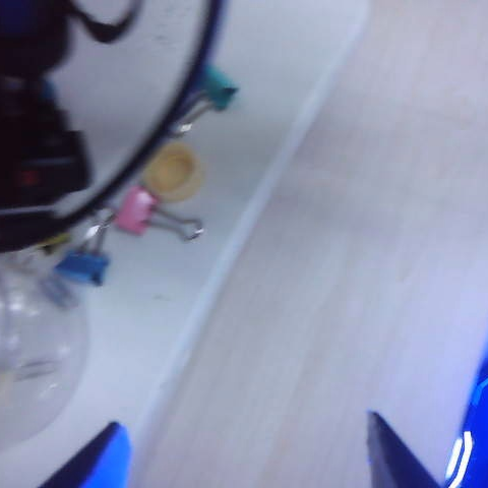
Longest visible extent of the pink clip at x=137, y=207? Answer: about 2.6 centimeters
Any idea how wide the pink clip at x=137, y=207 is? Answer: about 1.7 centimeters
